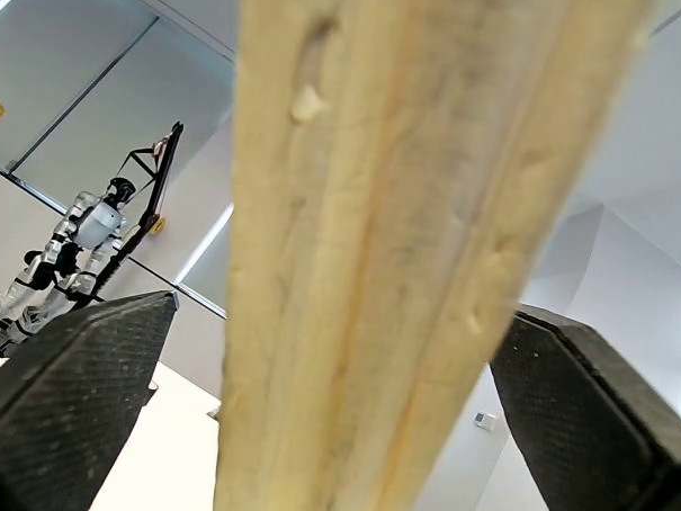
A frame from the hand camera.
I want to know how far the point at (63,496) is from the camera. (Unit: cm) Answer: Looks like 5 centimeters.
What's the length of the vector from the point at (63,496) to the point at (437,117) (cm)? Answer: Roughly 8 centimeters in a straight line.
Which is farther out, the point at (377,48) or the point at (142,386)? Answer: The point at (142,386), by depth.
